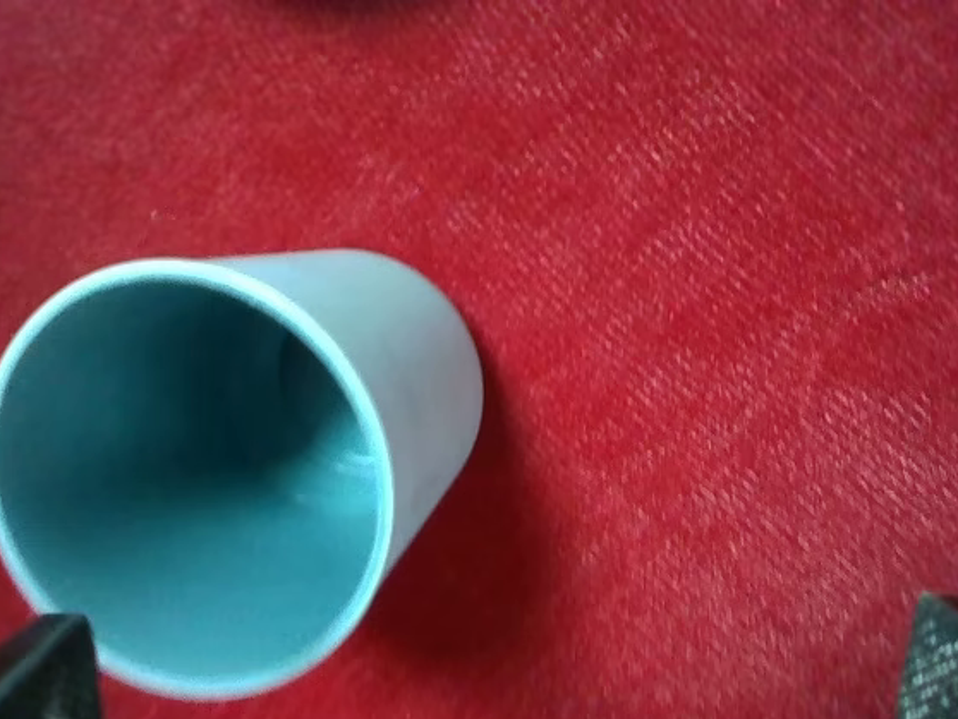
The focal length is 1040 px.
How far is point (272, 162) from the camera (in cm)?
26.9
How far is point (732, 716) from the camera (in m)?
0.27
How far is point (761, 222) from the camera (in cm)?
24.9
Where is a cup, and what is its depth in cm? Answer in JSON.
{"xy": [218, 441], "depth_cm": 25.9}
